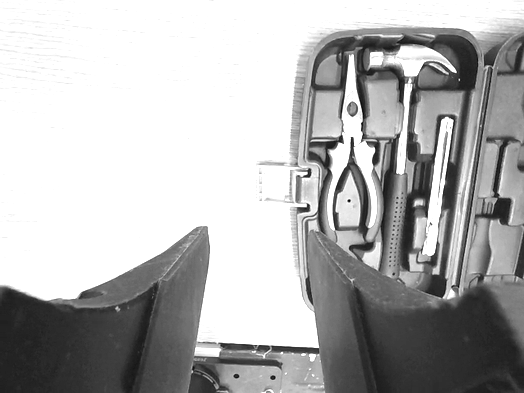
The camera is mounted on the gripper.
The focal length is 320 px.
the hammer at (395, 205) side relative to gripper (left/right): Right.
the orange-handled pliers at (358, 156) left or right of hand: Right.
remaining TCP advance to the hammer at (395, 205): 97 mm.
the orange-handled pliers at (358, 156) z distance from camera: 275 mm.
